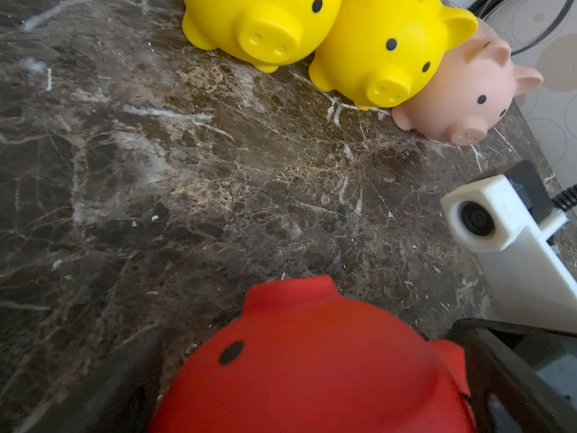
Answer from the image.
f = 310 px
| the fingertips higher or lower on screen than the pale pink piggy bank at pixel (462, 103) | Lower. |
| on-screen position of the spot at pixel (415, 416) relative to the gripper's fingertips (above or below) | Below. |
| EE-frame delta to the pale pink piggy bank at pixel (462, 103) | Right 12.8 centimetres, up 1.6 centimetres, forward 19.9 centimetres. |
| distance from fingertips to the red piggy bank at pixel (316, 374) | 1.8 centimetres. |
